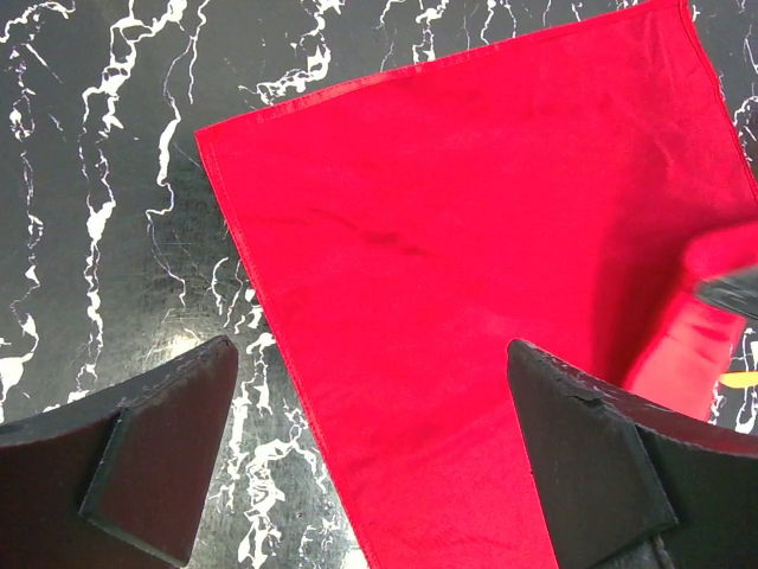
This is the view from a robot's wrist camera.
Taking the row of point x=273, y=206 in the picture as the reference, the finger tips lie below it.
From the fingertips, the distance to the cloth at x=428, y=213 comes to 22.9 cm.
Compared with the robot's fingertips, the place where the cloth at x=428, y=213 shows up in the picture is higher.
